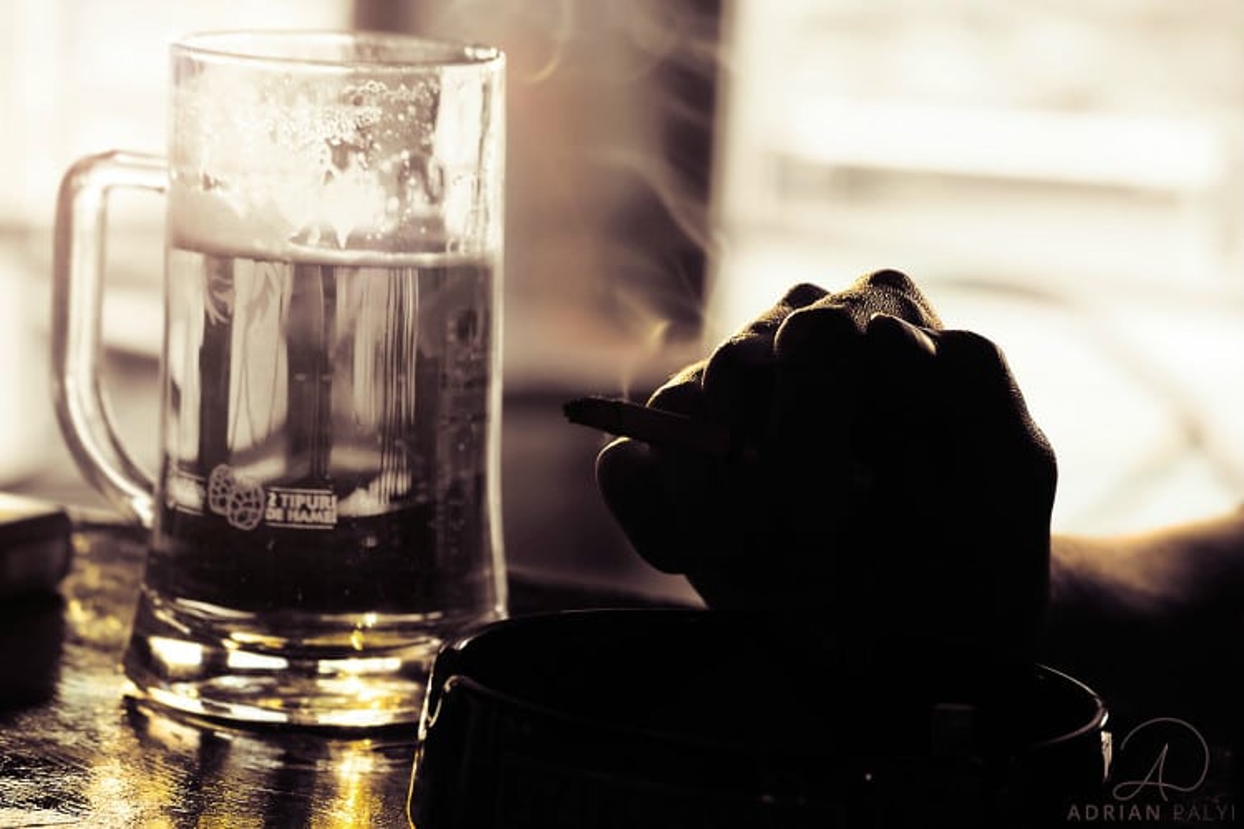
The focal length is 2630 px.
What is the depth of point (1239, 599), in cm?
93.1
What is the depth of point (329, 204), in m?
0.66
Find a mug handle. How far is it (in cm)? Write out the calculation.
Location: (85, 327)
Endpoints: (88, 158), (111, 503)
Size in the image = √((111 − 88)² + (503 − 158)²) = 346 px
Physical size ≈ 9.7 cm
Distance = focal length × physical size / size in the image = 2630 × 9.7 / 346 = 73.7 cm
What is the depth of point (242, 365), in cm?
66.3
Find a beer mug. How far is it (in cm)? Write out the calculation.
Location: (307, 370)
Endpoints: (292, 723), (322, 32)
Size in the image = √((322 − 292)² + (723 − 32)²) = 692 px
Physical size ≈ 17.6 cm
Distance = focal length × physical size / size in the image = 2630 × 17.6 / 692 = 66.9 cm
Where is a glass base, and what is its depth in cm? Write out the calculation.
Location: (284, 664)
Endpoints: (125, 657), (496, 617)
Size in the image = √((496 − 125)² + (657 − 617)²) = 373 px
Physical size ≈ 9.6 cm
Distance = focal length × physical size / size in the image = 2630 × 9.6 / 373 = 67.7 cm
